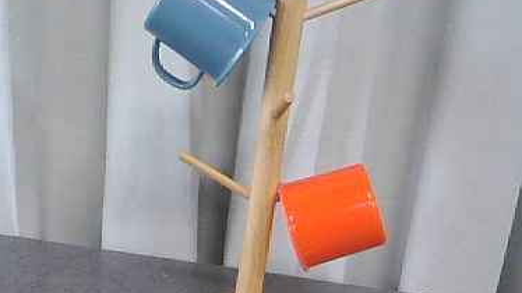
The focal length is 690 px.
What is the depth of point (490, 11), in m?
0.59
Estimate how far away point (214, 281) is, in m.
0.68
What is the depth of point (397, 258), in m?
0.71
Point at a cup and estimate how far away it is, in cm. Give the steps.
Location: (210, 14)
Endpoints: (158, 0), (243, 53)
Apparent size = √((243 − 158)² + (53 − 0)²) = 100 px
Actual size ≈ 6.8 cm
Distance = focal length × actual size / apparent size = 690 × 6.8 / 100 = 46.9 cm
